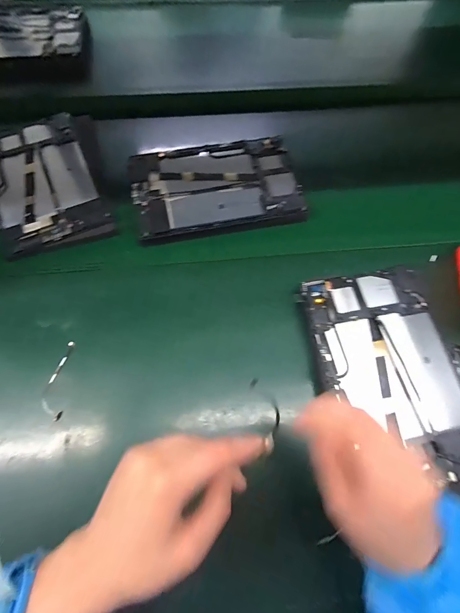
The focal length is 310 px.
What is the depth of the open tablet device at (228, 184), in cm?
46.4
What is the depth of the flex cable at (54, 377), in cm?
36.9
